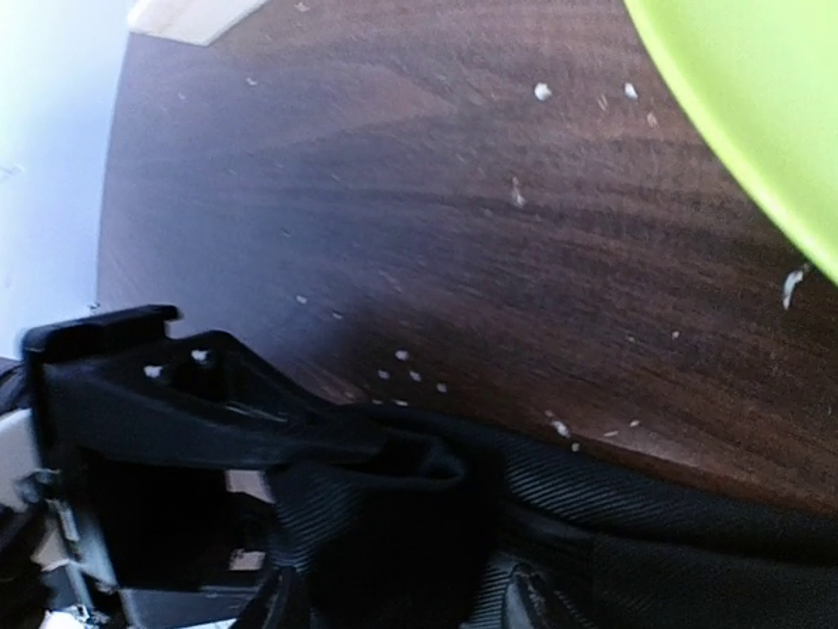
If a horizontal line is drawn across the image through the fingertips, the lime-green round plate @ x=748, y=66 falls above it.
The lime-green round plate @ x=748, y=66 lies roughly 12 centimeters from the fingertips.
